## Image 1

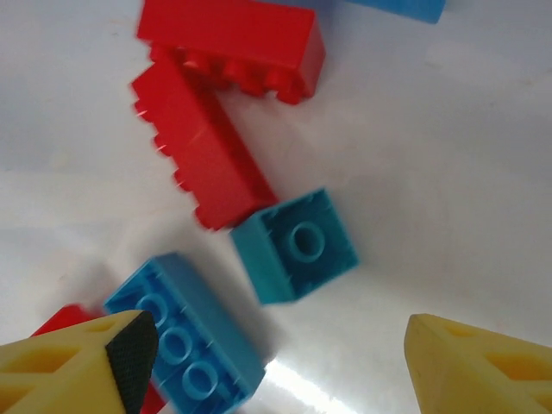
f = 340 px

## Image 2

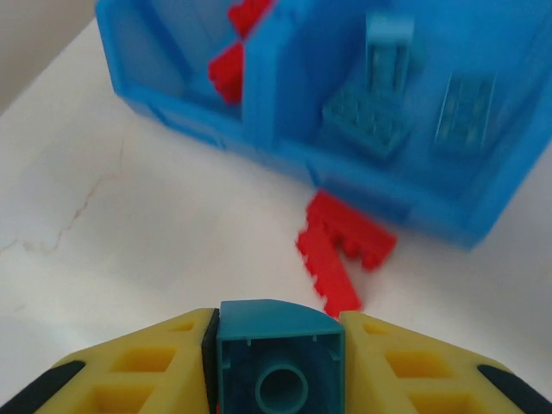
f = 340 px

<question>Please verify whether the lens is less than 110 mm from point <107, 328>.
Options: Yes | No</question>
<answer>No</answer>
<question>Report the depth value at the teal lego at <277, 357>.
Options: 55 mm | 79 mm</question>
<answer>79 mm</answer>
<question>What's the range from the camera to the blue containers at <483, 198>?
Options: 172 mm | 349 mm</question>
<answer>172 mm</answer>
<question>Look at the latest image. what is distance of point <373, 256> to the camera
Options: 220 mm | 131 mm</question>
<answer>220 mm</answer>
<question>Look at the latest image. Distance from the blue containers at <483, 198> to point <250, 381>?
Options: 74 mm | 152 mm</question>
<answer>152 mm</answer>
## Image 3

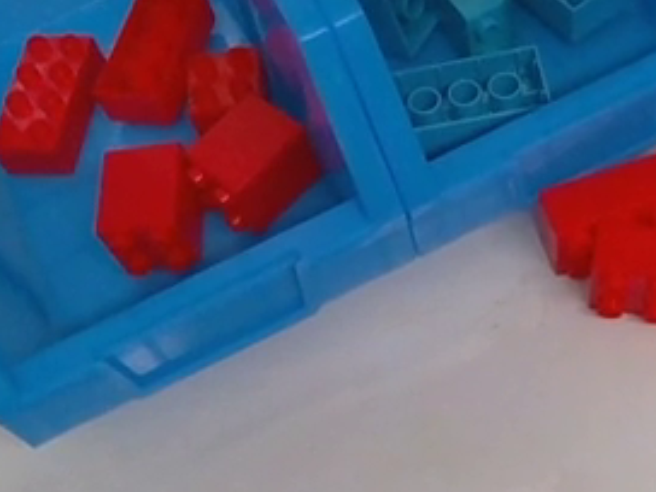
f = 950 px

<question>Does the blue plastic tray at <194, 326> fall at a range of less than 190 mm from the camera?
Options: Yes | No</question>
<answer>No</answer>
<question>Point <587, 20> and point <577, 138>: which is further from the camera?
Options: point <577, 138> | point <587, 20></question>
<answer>point <587, 20></answer>
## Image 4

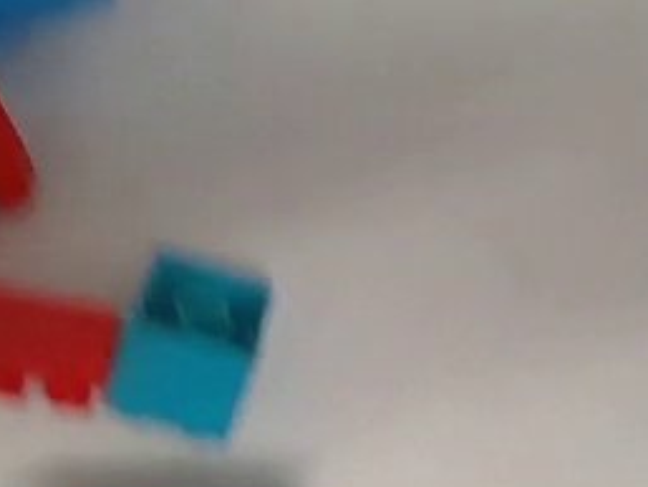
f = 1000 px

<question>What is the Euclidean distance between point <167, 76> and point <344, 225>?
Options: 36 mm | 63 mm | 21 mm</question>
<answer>63 mm</answer>
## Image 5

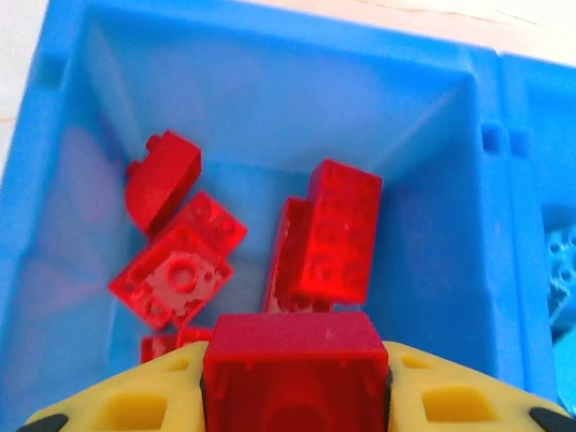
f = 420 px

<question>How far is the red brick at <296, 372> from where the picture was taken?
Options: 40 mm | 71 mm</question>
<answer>71 mm</answer>
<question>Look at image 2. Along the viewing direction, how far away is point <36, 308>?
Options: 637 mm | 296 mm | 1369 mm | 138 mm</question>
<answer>296 mm</answer>
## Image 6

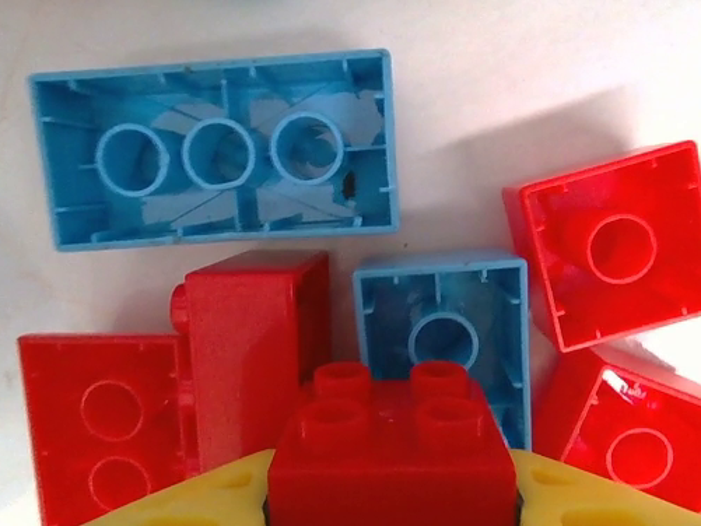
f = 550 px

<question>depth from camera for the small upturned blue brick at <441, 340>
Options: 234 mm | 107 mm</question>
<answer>107 mm</answer>
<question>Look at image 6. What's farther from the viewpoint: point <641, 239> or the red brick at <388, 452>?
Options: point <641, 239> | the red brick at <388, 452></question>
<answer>point <641, 239></answer>
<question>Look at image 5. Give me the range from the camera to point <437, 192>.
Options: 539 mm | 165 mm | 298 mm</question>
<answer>165 mm</answer>
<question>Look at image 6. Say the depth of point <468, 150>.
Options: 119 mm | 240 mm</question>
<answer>119 mm</answer>
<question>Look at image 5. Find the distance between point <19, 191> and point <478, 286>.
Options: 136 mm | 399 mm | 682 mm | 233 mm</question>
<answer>136 mm</answer>
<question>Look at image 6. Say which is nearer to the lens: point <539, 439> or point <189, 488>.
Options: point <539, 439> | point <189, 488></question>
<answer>point <189, 488></answer>
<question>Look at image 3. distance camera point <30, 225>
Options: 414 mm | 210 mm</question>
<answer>414 mm</answer>
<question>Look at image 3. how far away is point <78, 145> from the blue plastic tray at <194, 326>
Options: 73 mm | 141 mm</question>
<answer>141 mm</answer>
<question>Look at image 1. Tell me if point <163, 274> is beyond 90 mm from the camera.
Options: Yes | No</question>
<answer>Yes</answer>
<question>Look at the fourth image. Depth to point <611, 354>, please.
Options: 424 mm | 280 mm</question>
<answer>280 mm</answer>
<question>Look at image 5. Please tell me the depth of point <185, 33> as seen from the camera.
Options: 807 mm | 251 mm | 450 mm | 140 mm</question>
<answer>140 mm</answer>
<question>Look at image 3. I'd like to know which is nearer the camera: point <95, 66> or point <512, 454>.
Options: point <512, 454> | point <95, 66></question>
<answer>point <512, 454></answer>
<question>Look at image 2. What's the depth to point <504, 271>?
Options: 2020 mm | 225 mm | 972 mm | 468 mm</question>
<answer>225 mm</answer>
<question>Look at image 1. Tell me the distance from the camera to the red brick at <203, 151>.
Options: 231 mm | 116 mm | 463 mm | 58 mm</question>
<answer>116 mm</answer>
